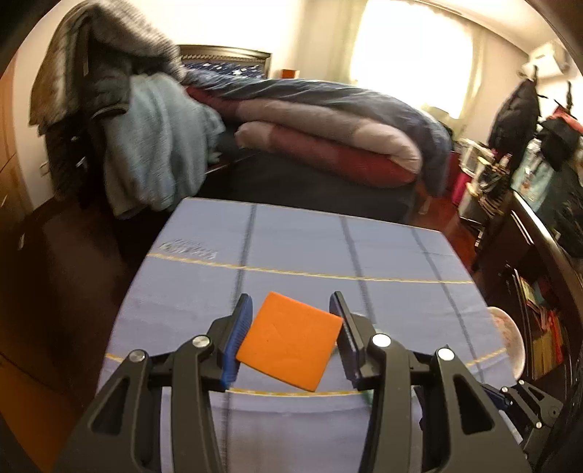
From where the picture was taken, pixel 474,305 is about 285 mm away.
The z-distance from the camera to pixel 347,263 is 322 mm.
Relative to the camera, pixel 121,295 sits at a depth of 765 mm.
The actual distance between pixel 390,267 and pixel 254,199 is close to 522 mm.
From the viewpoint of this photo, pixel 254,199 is 730 mm away.
